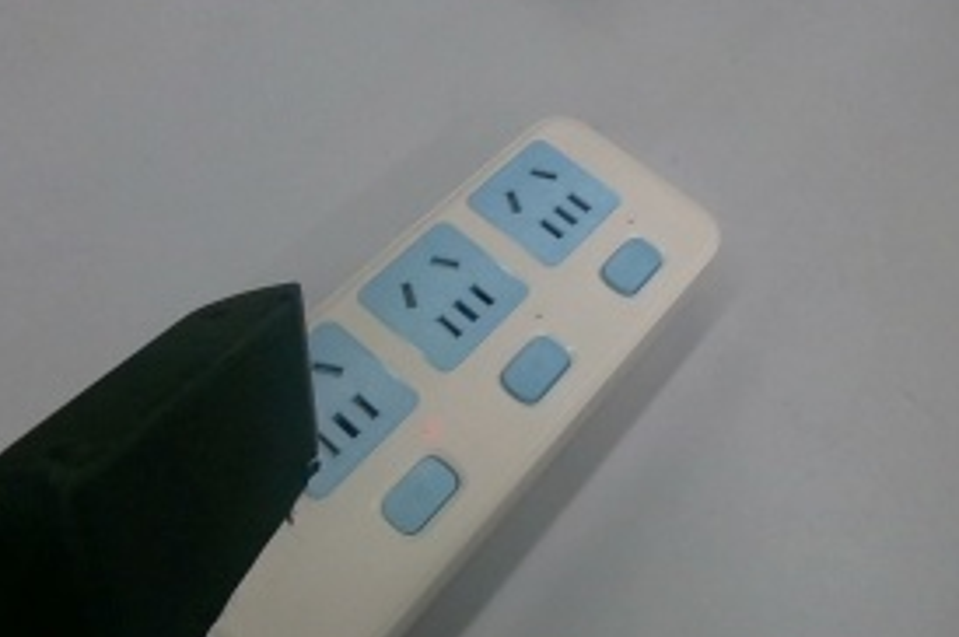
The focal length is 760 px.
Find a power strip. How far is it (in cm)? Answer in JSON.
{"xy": [477, 334], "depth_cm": 20.1}
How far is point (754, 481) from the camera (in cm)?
22.2
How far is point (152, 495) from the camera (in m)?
0.062
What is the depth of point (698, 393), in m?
0.234
